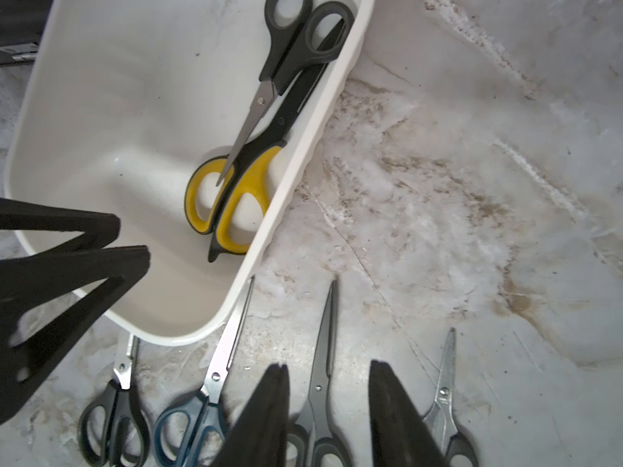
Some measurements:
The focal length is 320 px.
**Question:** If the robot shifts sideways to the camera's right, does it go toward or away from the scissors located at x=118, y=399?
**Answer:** away from

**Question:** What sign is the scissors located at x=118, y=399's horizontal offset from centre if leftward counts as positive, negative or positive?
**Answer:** positive

